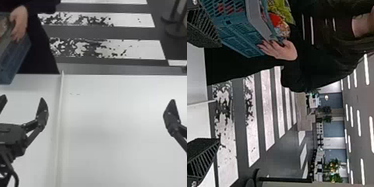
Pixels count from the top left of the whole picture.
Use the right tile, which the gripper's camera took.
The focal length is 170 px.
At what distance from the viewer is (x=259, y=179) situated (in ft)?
8.961

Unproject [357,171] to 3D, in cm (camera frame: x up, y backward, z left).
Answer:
(-410.9, -873.4, -405.9)

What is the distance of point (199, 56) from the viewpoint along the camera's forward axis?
0.619m

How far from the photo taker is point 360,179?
8247 millimetres

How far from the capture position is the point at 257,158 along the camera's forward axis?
2830 millimetres

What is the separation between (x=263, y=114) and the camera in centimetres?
323.9

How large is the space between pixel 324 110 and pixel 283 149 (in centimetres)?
984.9

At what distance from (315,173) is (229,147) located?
7464 millimetres

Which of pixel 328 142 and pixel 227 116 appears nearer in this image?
pixel 227 116

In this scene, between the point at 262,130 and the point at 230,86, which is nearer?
the point at 230,86

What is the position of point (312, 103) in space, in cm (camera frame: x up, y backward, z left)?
(-51.9, -895.4, -167.7)

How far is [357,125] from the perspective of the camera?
27.555 ft

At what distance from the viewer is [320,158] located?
10.411 m

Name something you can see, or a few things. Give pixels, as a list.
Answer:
- crate (235, 23)

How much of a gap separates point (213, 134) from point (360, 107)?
718.9cm

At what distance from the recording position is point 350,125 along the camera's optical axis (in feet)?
35.262

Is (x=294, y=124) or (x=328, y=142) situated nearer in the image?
(x=294, y=124)

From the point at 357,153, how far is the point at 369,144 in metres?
2.622
